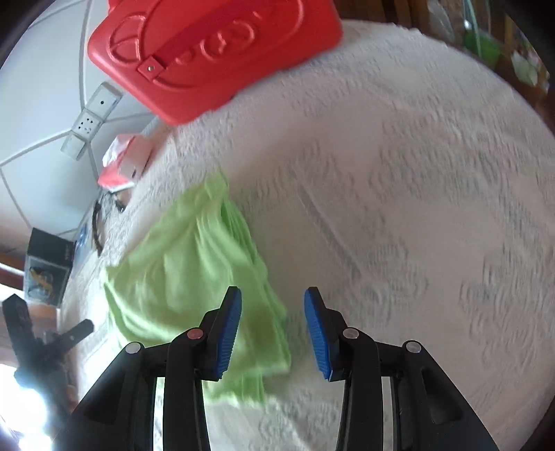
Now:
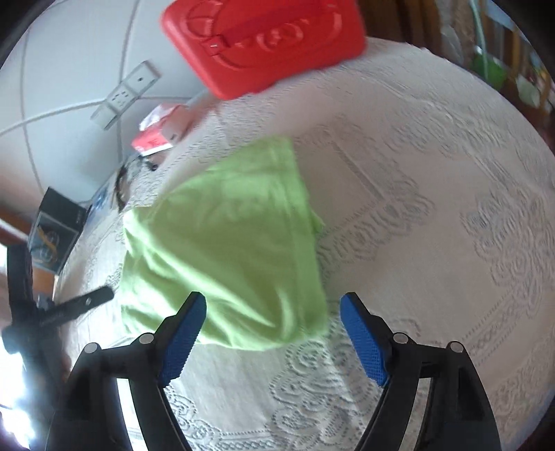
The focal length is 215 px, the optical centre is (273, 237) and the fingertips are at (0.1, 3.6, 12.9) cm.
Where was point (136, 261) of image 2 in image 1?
[114, 320]
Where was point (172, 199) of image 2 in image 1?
[136, 257]
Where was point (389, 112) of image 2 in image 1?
[375, 130]
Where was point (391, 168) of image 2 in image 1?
[375, 228]
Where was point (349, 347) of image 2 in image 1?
[314, 427]
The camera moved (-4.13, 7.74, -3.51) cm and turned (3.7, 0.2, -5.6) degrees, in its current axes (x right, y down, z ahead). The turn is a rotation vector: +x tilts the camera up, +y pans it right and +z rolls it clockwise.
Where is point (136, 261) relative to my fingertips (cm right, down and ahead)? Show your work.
Same point in image 1: (114, 320)
Lens distortion: too large to triangulate
Estimated depth ≈ 23.9 cm
Right of the camera ≈ -18.0 cm
Down from the camera ≈ 3.2 cm
Offset = (right, down, depth) − fingertips = (-18.0, 3.2, 23.9) − (0.1, 3.6, 12.9) = (-18.1, -0.4, 11.0) cm
Between the fingers? no
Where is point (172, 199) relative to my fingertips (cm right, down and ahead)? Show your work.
Same point in image 1: (136, 257)
Lens distortion: too large to triangulate
Estimated depth ≈ 23.8 cm
Right of the camera ≈ -12.3 cm
Down from the camera ≈ -4.5 cm
Offset = (right, down, depth) − fingertips = (-12.3, -4.5, 23.8) − (0.1, 3.6, 12.9) = (-12.4, -8.1, 10.9) cm
Between the fingers? no
